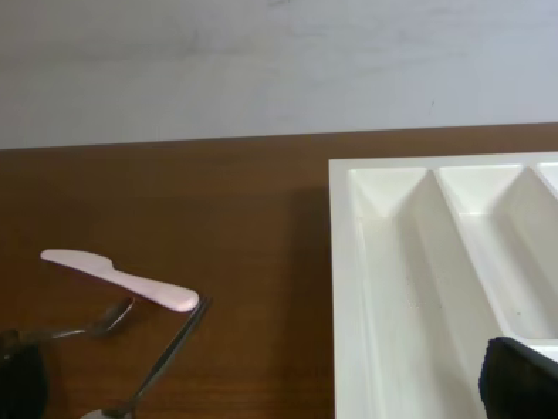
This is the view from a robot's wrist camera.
how far sideways is the pale pink plastic knife seen at (169, 294) from the tool tip
No need to be exact. Say it as you would aloud. -> Left: eight centimetres
Is the tray seen at (547, 249) on the gripper's right or left side? -> Right
How much more forward travel do the fingers need to be level with the tray seen at (547, 249)? No need to be exact. Say it as you would aloud. -> Twenty-three centimetres
How deep is the pale pink plastic knife seen at (169, 294) relative to the fingertips, in the gripper's pointing direction? No need to be exact. Say it as you would aloud. -> Twenty-two centimetres
